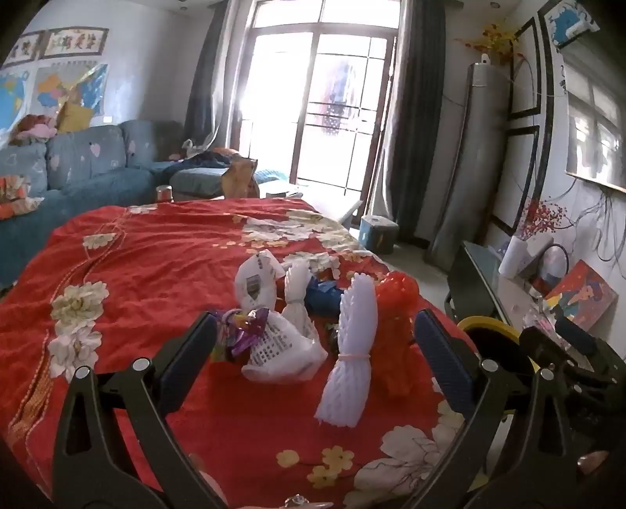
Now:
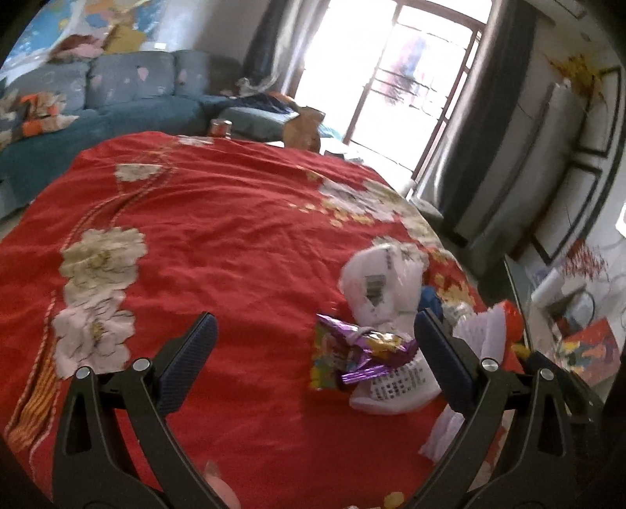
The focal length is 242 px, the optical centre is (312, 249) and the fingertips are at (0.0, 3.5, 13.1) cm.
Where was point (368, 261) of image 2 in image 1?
[246, 267]
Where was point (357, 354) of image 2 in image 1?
[235, 331]
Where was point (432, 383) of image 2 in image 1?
[301, 348]
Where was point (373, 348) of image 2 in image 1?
[239, 322]
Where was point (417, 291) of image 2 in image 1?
[302, 284]
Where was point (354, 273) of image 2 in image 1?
[238, 278]
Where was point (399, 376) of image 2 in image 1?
[267, 343]
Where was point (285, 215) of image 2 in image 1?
[208, 253]
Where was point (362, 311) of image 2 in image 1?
[243, 302]
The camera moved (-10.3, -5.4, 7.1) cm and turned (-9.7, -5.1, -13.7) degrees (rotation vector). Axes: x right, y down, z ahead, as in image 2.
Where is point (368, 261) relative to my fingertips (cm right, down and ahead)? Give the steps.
In image 1: (246, 267)
Lens distortion: small
Corrected for the turn = (246, 267) rotated by (9.7, 5.1, 13.7) degrees = (271, 213)
Disparity in x = 271 - 368 = -97 px
Pixels from centre = 271 - 312 = -41 px
Depth = (focal length * move right - pixels from centre * move ahead) / disparity = (242 * (-10.3) - (-41) * 7.1) / (-97) = (-2492.6 - (-291.1)) / (-97) = -2201.5 / (-97) = 22.7 cm
Right of the camera = (x - centre x) * depth / focal length = (368 - 312) * 22.7 / 242 = 5.3 cm
Down from the camera = (y - centre y) * depth / focal length = (261 - 249) * 22.7 / 242 = 1.1 cm
From the fingertips = (right, down, depth) - fingertips = (5.3, 1.1, 22.7) - (0.0, 3.5, 13.1) = (5.3, -2.4, 9.6) cm
Between the fingers? no
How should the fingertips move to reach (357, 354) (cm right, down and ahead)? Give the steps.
In image 1: (235, 331)
Lens distortion: too large to triangulate
Depth by eye ~ 16.6 cm
Right of the camera ~ 3.3 cm
Down from the camera ~ 7.8 cm
From the fingertips = (right, down, depth) - fingertips = (3.3, 7.8, 16.6) - (0.0, 3.5, 13.1) = (3.3, 4.3, 3.5) cm
Between the fingers? no
